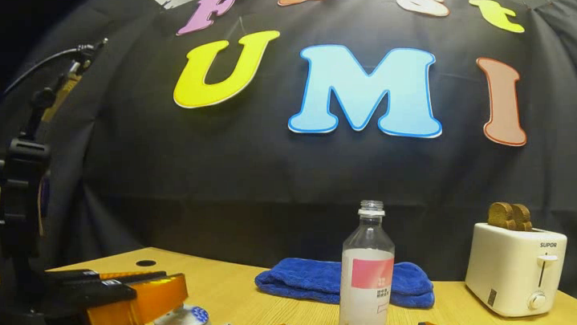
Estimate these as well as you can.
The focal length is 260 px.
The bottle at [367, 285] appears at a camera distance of 21 centimetres.
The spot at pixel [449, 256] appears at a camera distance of 44 centimetres.
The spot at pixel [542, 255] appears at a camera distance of 19 centimetres.
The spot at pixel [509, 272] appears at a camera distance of 23 centimetres.
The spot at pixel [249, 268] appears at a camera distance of 56 centimetres.
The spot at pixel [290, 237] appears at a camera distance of 55 centimetres.
